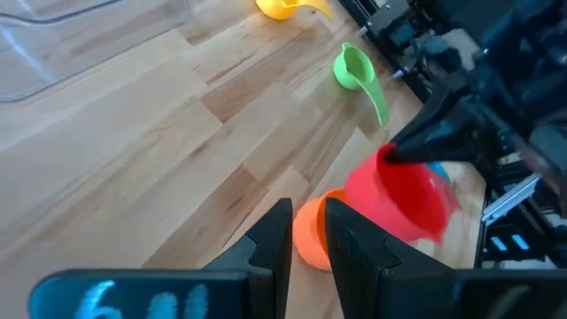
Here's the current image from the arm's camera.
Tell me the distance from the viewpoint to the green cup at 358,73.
0.457 m
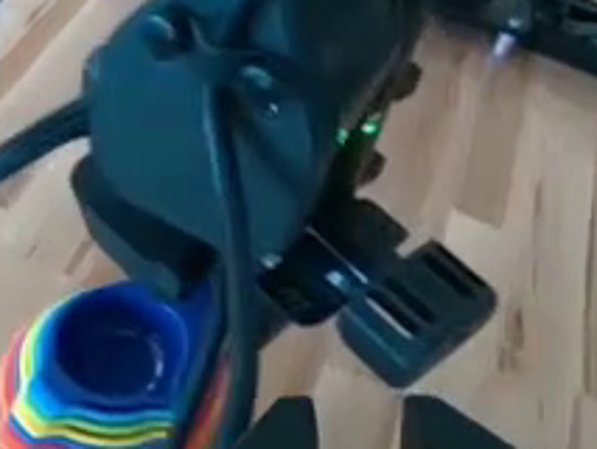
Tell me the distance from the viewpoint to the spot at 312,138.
0.202 m
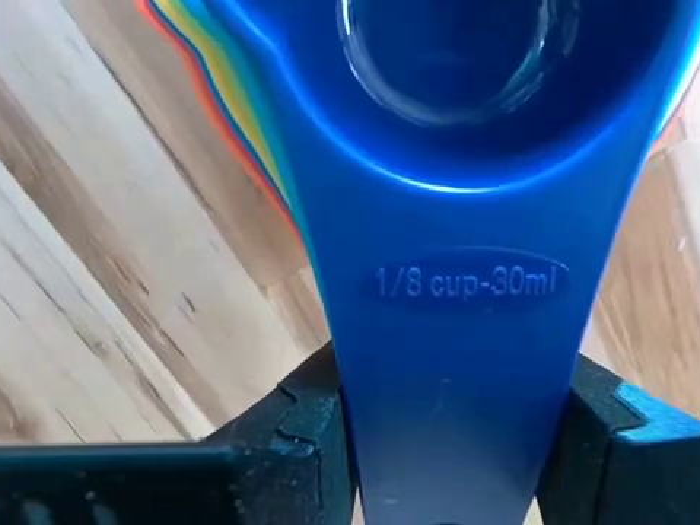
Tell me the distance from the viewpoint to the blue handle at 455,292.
0.066 m
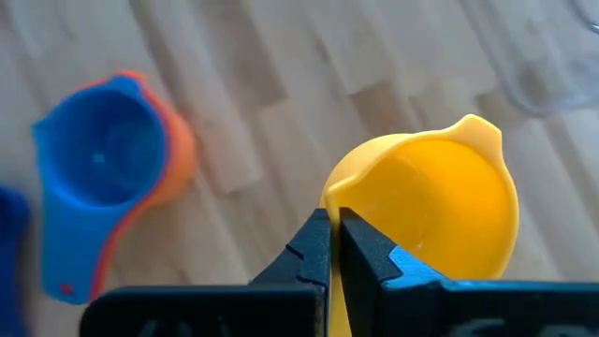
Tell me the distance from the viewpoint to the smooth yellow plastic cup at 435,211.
0.133 m
